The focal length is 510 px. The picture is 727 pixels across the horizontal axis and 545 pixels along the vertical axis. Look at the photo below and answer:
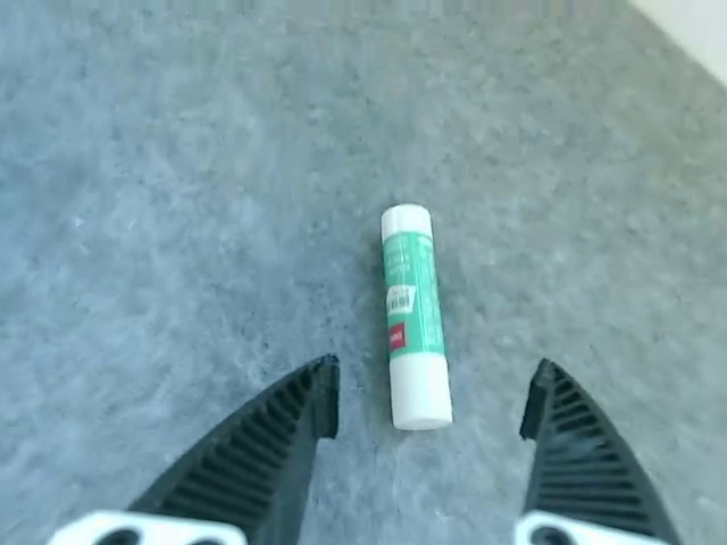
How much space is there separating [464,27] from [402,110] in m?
0.076

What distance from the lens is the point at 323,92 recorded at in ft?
0.815

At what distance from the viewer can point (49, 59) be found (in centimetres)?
23.3

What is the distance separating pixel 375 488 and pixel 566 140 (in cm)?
18.9

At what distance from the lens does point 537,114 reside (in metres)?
0.263

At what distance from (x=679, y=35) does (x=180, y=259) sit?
31.2cm

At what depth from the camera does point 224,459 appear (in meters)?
0.090

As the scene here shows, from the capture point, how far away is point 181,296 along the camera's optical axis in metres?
0.191

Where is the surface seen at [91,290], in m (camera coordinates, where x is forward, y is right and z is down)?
(0.187, -0.103, 0.006)

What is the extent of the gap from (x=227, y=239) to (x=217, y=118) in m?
0.063

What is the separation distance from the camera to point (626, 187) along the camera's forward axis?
24.8 cm

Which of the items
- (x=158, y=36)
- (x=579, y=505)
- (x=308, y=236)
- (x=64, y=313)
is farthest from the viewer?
(x=158, y=36)

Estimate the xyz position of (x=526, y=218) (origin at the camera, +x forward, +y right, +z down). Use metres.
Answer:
(0.231, 0.068, -0.025)

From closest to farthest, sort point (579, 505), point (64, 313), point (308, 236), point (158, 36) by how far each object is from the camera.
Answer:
point (579, 505), point (64, 313), point (308, 236), point (158, 36)

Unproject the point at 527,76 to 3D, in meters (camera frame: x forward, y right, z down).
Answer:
(0.276, 0.081, -0.105)

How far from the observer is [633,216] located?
0.788 feet

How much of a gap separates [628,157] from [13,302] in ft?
0.901

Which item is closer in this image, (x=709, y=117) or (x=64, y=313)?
(x=64, y=313)

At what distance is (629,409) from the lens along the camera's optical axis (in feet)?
0.637

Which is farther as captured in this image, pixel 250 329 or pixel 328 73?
pixel 328 73

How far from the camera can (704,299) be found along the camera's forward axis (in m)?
0.224

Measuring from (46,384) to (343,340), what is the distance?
10.0cm

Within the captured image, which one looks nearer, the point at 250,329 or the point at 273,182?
the point at 250,329
